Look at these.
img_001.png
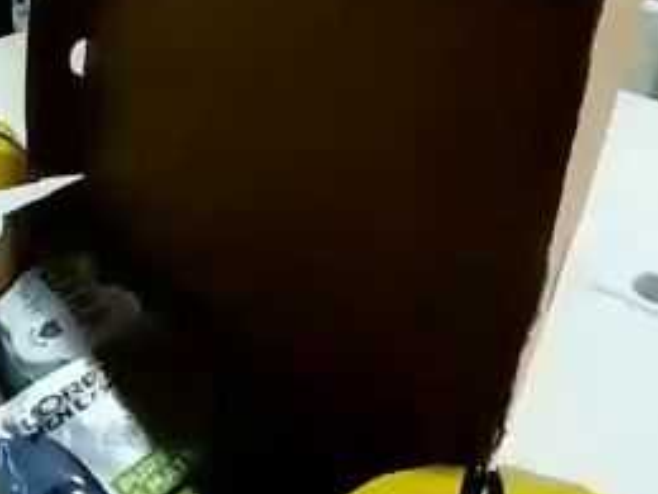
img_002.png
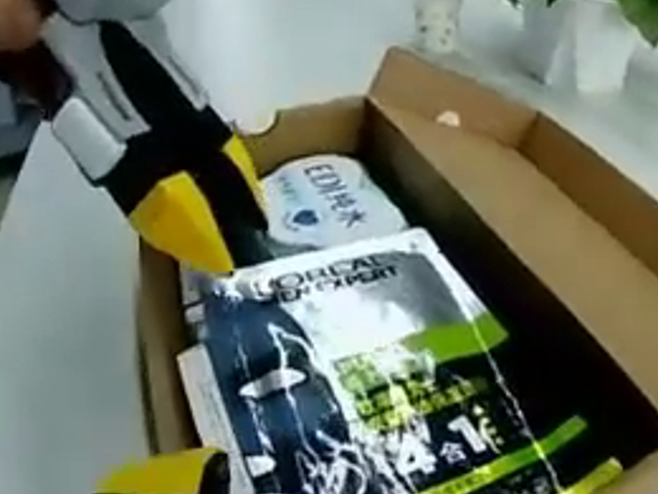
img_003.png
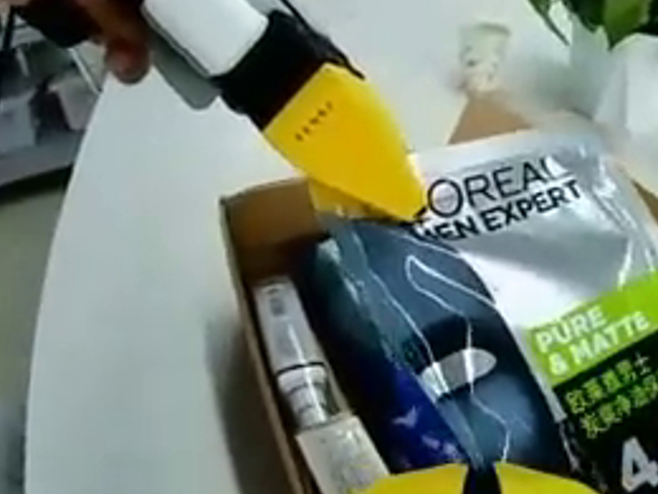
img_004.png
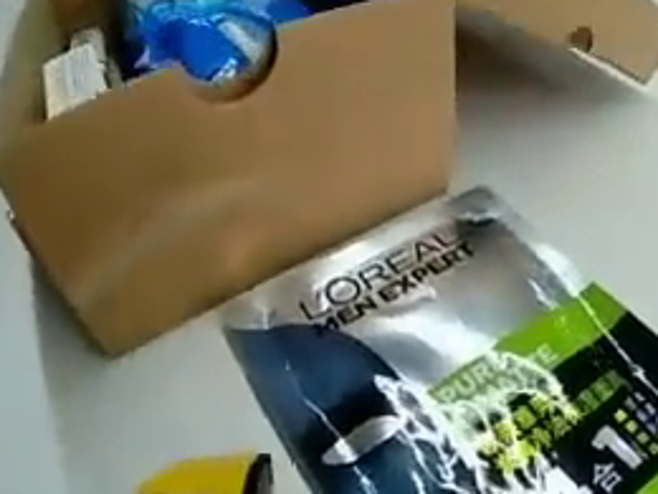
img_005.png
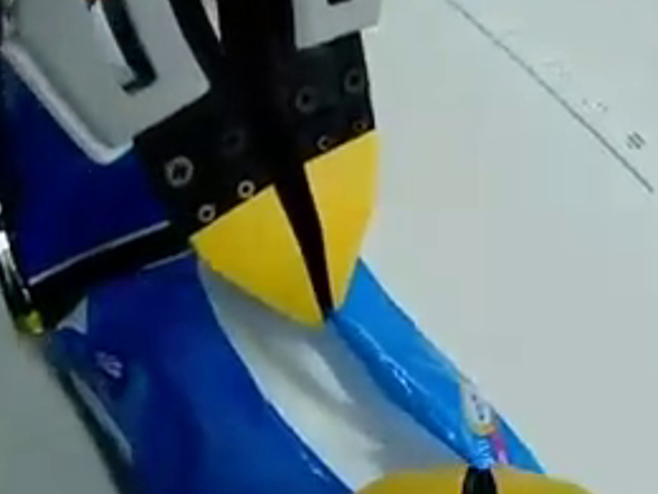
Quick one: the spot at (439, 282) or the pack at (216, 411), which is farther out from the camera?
The spot at (439, 282).

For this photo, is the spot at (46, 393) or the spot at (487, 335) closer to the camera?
The spot at (46, 393).

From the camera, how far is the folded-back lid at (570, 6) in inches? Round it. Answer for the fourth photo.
About 7 in.

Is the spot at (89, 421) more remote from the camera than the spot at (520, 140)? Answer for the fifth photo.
No.

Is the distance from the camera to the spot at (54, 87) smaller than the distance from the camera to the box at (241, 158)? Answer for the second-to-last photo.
No.

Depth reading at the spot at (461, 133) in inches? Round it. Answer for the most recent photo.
About 11 in.

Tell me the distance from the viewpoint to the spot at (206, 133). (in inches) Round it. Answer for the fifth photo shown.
About 4 in.

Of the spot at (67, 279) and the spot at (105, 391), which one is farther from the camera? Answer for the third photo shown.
The spot at (67, 279).

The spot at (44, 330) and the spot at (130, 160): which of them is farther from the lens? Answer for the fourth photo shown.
The spot at (44, 330).

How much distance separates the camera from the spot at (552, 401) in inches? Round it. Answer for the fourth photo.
About 6 in.

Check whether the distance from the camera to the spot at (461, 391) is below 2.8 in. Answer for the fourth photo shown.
No.

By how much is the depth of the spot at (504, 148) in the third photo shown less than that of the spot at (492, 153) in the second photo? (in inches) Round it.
9 in.

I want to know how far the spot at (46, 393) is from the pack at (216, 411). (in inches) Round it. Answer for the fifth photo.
About 3 in.

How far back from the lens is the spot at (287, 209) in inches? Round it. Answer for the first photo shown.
About 7 in.

